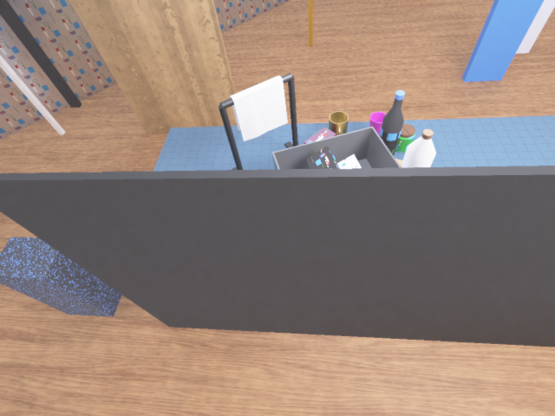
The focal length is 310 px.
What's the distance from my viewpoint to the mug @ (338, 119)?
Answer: 1.40 m
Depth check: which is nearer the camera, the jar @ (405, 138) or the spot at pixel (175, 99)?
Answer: the jar @ (405, 138)
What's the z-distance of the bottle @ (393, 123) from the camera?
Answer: 1.14 m
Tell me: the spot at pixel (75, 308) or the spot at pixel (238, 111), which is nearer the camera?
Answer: the spot at pixel (238, 111)
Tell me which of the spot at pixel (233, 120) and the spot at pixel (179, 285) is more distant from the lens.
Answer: the spot at pixel (233, 120)
